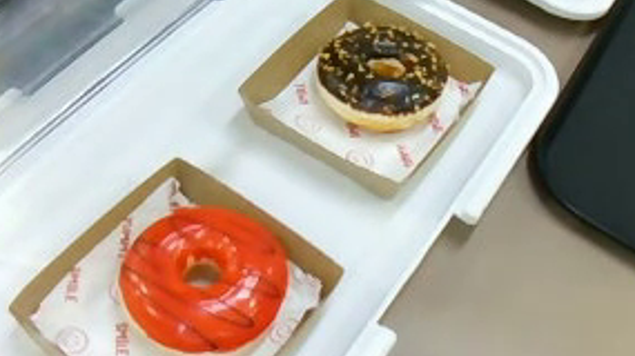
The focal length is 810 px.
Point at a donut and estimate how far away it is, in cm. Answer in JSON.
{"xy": [206, 268], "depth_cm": 45.0}
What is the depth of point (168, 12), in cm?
33.5
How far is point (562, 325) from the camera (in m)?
0.49
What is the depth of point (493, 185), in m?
0.52
